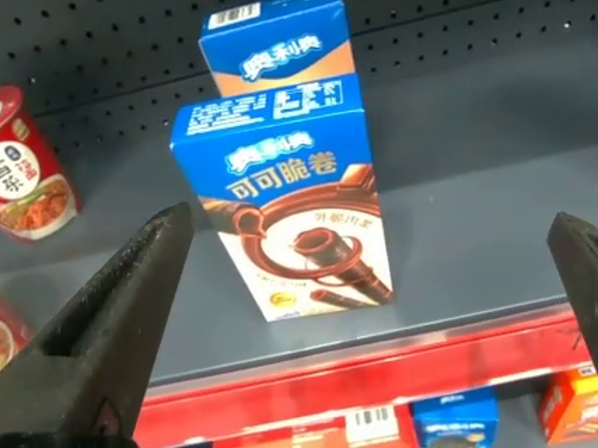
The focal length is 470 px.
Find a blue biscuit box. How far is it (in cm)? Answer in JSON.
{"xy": [270, 146], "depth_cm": 20.3}
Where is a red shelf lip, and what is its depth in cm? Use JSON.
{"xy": [517, 347], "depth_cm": 29.1}
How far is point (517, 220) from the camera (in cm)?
33.5
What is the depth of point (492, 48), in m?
0.468
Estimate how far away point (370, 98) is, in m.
0.466
